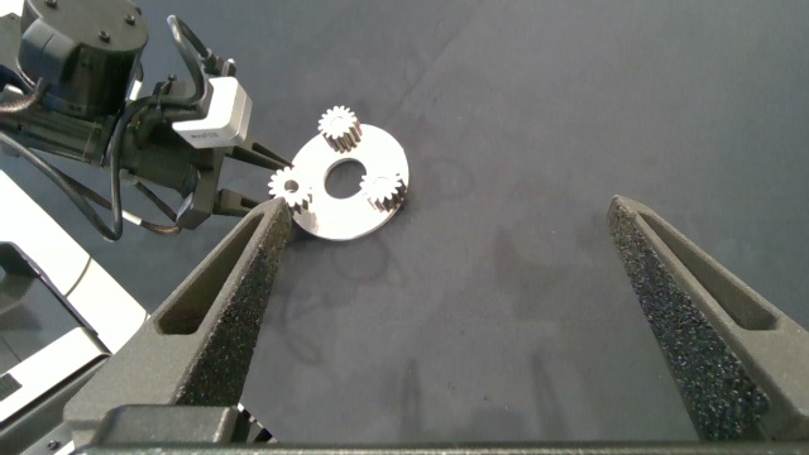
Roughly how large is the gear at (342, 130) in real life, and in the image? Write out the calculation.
Real size ≈ 4.7 cm
Endpoints: (325, 113), (357, 145)
Size in pixels = √((357 - 325)² + (145 - 113)²) = 45 px
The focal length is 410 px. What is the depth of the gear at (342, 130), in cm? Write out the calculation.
Distance from the camera = focal length · real size / size in pixels = 410 · 4.7 / 45 = 42.8 cm
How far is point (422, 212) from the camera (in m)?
0.419
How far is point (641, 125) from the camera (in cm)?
40.8
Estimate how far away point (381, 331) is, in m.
0.385
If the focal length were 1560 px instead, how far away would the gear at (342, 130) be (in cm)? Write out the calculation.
Distance from the camera = focal length · real size / size in pixels = 1560 · 4.7 / 45 = 162.9 cm
